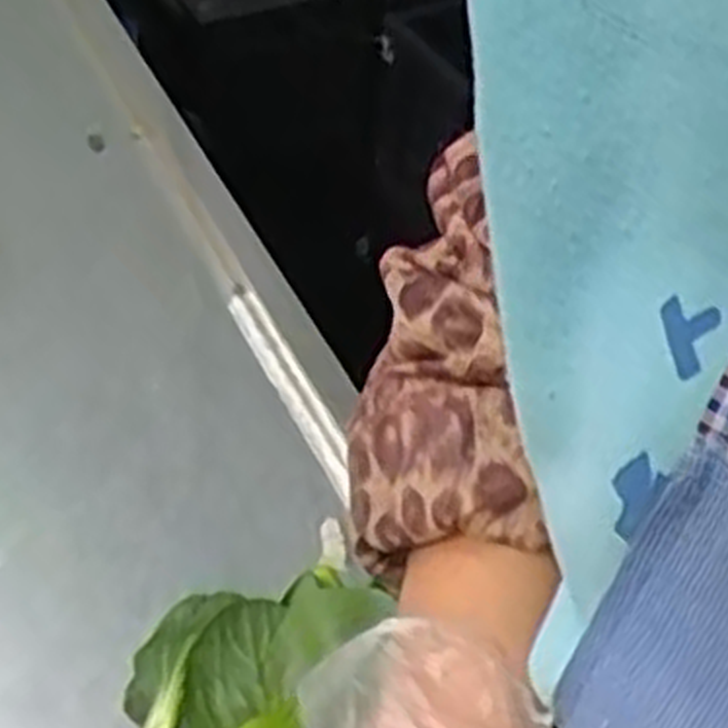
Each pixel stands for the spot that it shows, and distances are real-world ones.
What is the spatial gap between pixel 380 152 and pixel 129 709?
1072 mm

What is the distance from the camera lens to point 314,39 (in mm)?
1400

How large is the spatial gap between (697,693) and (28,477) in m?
0.383

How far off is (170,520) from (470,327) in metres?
0.211

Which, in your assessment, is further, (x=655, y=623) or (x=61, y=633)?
(x=61, y=633)

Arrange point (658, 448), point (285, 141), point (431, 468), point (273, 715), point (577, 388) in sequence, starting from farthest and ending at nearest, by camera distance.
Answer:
point (285, 141) > point (273, 715) > point (431, 468) > point (577, 388) > point (658, 448)

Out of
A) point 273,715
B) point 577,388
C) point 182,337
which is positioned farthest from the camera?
point 182,337

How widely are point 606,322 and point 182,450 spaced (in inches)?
13.23

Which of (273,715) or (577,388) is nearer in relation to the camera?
(577,388)

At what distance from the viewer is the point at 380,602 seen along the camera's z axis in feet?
1.645

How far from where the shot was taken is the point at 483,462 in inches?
15.38

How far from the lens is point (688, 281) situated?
25.3 cm

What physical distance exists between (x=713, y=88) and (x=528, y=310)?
84 mm

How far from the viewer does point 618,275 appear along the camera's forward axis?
274 mm

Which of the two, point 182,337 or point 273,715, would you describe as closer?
point 273,715

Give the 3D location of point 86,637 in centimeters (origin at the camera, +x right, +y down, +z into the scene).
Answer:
(-11.3, 11.2, 52.8)

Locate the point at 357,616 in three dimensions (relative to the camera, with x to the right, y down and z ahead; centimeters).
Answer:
(-0.2, 9.9, 50.0)

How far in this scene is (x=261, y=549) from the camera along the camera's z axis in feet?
1.828

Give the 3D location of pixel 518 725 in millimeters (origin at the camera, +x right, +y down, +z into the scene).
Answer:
(43, 100, 351)

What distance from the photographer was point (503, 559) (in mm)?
385

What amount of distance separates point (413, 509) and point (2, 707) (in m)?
0.212

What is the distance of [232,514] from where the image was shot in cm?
56.4

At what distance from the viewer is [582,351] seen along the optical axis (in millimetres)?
293
